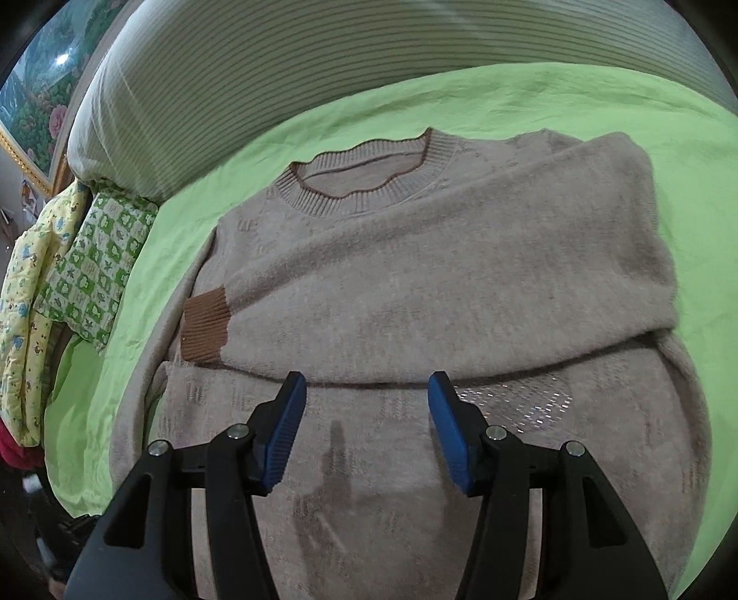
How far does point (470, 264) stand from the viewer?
0.529ft

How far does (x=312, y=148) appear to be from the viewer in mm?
315

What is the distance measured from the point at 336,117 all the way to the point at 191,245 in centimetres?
26.4

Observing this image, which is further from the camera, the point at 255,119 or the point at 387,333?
the point at 255,119

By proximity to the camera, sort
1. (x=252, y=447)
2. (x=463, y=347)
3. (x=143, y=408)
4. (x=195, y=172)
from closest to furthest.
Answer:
1. (x=252, y=447)
2. (x=463, y=347)
3. (x=143, y=408)
4. (x=195, y=172)

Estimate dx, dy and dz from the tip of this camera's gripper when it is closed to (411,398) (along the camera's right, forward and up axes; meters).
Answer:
(0.025, 0.021, -0.015)

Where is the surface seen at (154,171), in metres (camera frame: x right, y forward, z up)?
(-0.395, 0.377, 0.250)

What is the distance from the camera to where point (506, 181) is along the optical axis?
0.17m

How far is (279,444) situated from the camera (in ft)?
0.26

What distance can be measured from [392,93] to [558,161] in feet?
0.71

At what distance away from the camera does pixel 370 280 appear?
183mm

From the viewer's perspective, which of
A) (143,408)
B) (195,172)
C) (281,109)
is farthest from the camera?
(195,172)

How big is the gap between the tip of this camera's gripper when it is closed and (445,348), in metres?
0.05

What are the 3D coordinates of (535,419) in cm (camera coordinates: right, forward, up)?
(8.7, 11.8, -5.9)

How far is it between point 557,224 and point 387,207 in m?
0.13

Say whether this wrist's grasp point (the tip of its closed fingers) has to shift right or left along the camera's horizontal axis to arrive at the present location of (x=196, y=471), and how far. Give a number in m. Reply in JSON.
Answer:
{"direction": "left", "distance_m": 0.051}

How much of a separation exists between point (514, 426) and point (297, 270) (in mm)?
179

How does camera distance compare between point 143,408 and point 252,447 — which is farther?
point 143,408

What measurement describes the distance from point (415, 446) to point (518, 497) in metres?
0.09

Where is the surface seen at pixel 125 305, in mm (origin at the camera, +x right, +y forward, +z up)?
(-461, 400, 0)

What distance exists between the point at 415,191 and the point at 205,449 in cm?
21.3

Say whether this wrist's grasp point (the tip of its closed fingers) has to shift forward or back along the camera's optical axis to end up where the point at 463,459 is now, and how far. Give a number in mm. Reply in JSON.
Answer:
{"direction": "back", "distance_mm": 58}

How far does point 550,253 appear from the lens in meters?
0.14

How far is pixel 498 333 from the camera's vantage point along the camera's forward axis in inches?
5.41

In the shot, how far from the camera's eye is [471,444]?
0.237 ft

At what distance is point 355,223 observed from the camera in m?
0.21

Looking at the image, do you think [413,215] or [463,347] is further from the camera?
[413,215]
